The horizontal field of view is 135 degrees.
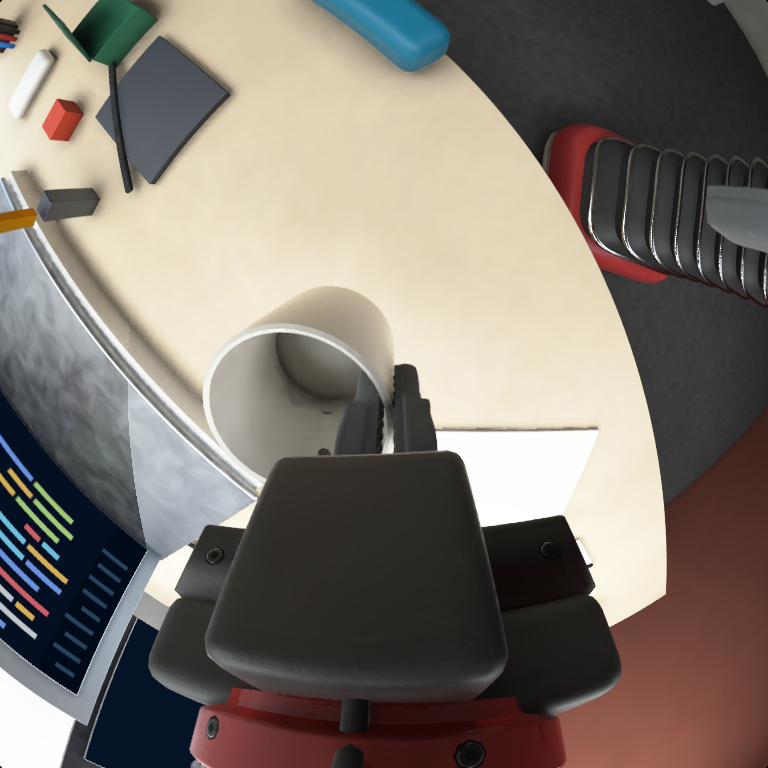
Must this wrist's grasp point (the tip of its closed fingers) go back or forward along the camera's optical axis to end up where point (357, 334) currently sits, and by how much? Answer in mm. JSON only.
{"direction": "back", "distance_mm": 32}

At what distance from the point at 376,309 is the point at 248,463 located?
0.116 m

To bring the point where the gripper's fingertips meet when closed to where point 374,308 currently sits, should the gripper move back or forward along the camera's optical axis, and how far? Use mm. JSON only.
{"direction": "forward", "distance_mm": 26}

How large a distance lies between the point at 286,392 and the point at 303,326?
0.110 metres

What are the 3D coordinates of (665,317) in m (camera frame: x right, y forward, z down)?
(1.232, 1.034, -0.291)

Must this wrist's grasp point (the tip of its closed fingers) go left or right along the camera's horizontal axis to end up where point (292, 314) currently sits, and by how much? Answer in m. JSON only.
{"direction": "left", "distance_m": 0.041}

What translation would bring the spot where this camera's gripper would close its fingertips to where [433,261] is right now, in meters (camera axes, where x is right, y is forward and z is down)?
(0.049, 0.151, -0.125)

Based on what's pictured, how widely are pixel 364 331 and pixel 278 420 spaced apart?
0.285 feet

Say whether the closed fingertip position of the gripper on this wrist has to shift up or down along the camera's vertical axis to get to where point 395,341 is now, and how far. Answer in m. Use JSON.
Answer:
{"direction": "up", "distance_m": 0.045}

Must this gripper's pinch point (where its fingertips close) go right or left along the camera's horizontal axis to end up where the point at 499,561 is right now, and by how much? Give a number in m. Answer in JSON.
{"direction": "right", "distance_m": 0.019}

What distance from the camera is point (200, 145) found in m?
0.256

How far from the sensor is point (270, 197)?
290 mm

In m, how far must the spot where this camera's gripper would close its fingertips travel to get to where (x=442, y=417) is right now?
0.250

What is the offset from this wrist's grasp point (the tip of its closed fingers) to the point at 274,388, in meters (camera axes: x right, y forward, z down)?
(-0.075, 0.039, 0.005)

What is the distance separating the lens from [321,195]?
11.44 inches

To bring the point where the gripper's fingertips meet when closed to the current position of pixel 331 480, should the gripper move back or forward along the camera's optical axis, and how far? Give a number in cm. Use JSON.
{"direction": "back", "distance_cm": 12.3}

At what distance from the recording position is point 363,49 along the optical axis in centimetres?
21.1

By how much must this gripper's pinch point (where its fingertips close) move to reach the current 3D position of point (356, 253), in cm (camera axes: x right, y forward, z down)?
(-3.1, 15.0, -13.2)

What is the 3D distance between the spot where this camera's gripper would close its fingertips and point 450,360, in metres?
0.215

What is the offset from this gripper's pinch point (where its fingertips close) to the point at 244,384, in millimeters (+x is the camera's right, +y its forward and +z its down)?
(-82, 5, 3)
